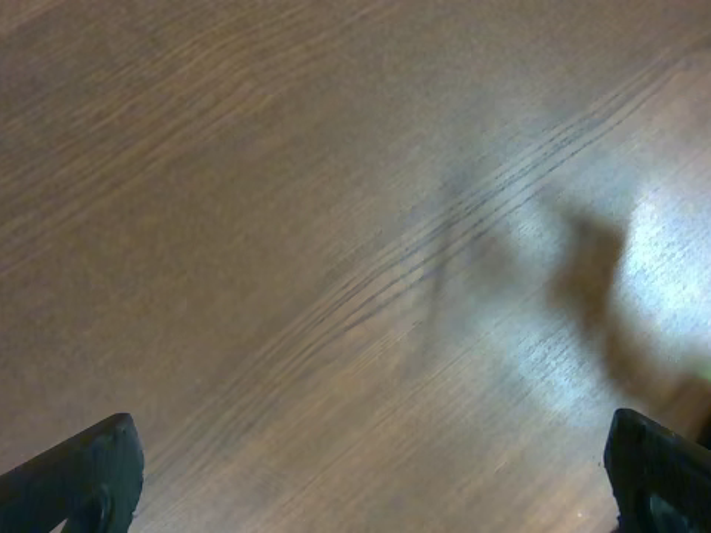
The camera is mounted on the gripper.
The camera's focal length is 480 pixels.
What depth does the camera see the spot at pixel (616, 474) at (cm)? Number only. 9.0
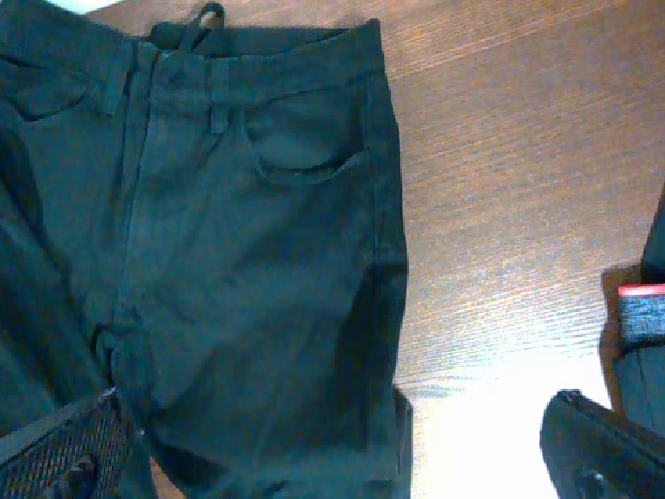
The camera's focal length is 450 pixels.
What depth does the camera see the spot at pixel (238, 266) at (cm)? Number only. 37.5
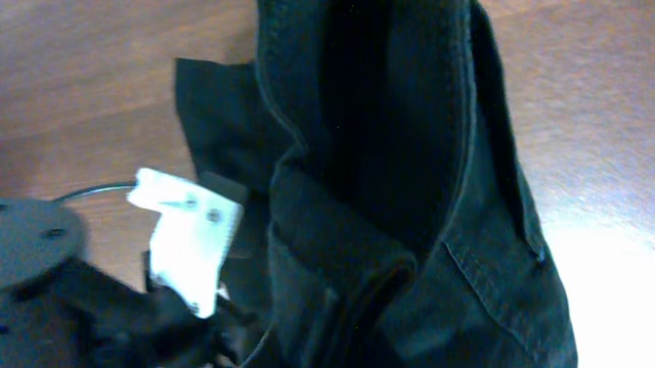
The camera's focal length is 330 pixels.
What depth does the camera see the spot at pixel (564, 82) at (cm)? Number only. 23.8
